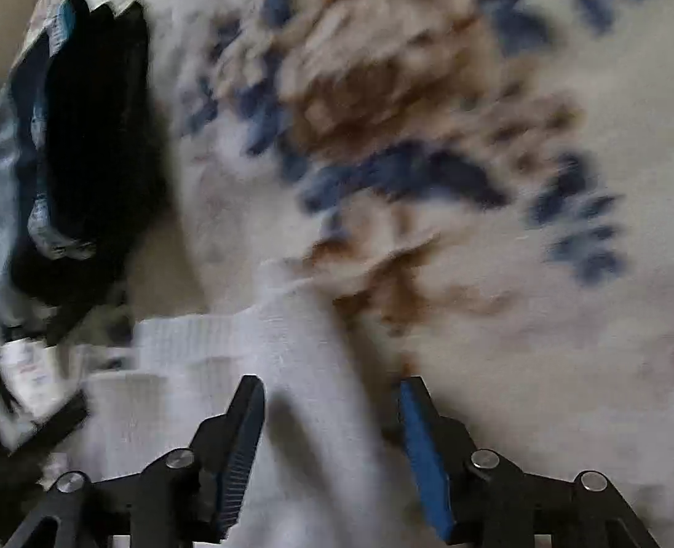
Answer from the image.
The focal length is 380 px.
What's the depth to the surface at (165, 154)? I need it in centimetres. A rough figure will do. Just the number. 18
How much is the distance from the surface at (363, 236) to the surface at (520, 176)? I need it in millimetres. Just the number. 53
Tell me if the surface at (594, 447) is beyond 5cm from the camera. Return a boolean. True
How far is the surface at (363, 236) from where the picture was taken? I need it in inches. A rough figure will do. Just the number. 5
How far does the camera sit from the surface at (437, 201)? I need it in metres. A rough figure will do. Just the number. 0.11
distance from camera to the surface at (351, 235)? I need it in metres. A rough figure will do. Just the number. 0.12
